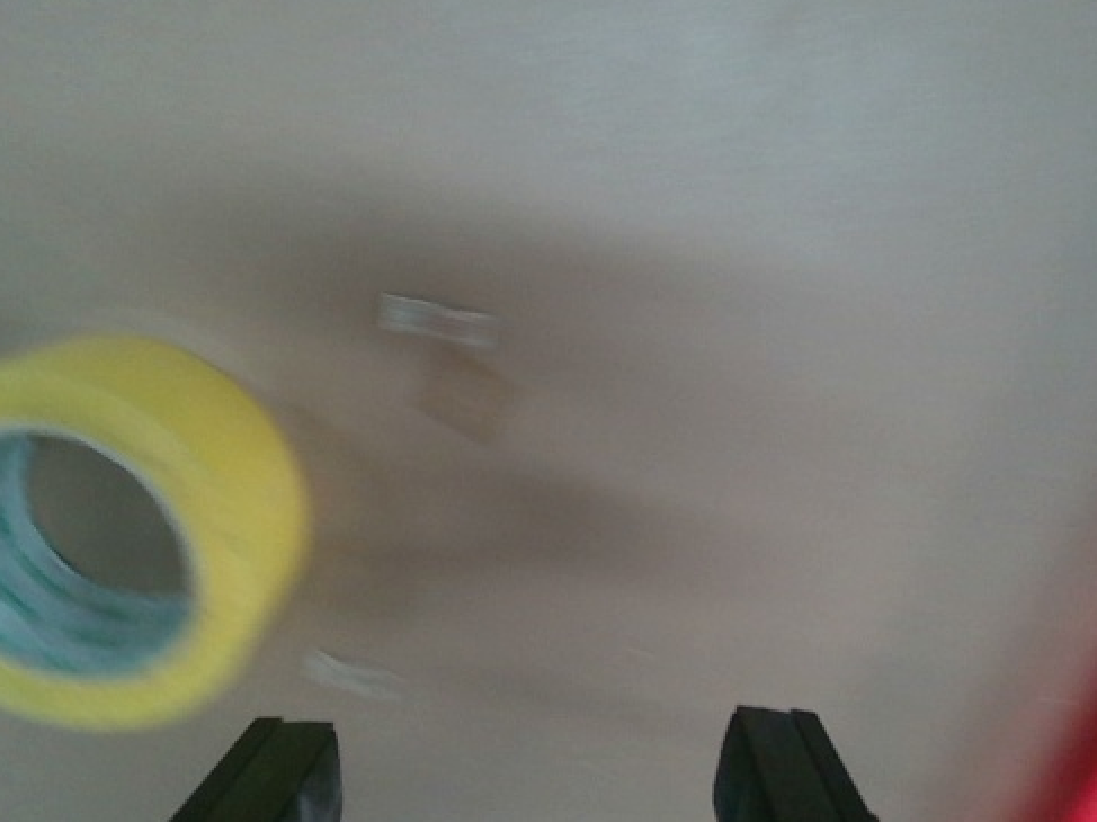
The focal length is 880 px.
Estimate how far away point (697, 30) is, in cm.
23.9
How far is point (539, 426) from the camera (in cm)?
27.6
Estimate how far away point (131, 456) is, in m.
0.225
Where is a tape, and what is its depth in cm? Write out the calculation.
Pixel: (52, 645)
Opposite edges: (86, 338), (86, 728)
Size in the image = 728 − 338 = 390 px
Actual size ≈ 11.5 cm
Distance = focal length × actual size ÷ size in the image = 880 × 11.5 ÷ 390 = 25.9 cm
